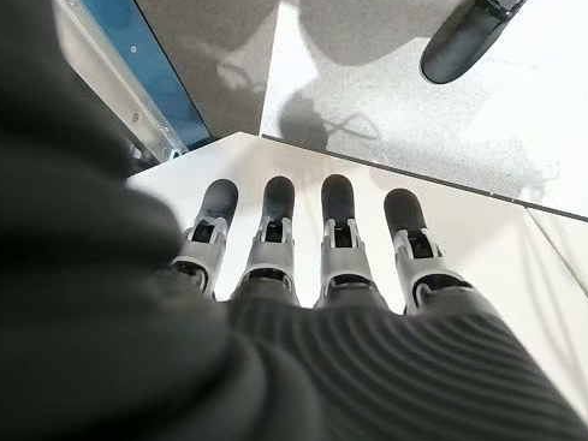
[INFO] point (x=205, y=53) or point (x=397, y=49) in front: point (x=397, y=49)
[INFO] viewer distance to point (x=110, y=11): 0.292 m
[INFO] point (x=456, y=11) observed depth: 0.474 m
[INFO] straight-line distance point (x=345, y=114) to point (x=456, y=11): 0.196 m
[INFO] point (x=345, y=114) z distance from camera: 0.578 m
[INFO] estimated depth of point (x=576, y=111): 0.488 m
